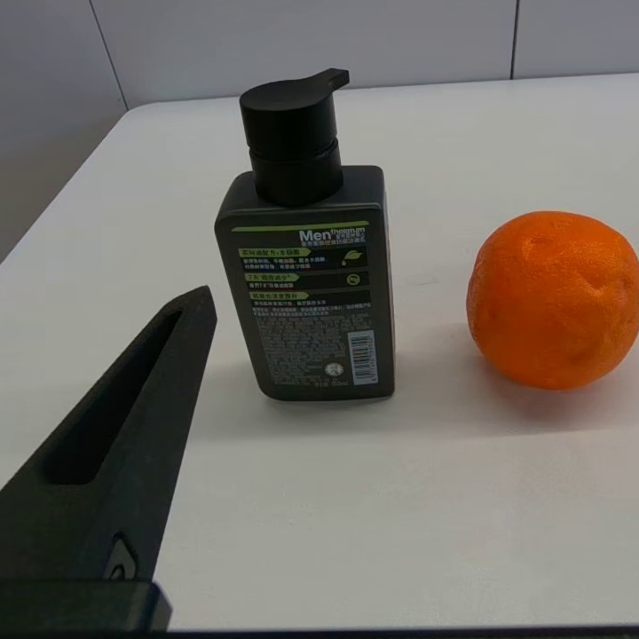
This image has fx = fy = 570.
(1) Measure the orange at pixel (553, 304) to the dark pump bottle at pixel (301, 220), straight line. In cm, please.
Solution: roughly 10.3 cm
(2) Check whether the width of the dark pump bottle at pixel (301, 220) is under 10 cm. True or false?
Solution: true
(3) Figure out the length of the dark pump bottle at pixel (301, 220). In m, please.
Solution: roughly 0.138 m
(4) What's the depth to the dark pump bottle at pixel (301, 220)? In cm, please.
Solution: roughly 20.7 cm
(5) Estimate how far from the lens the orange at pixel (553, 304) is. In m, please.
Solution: roughly 0.226 m
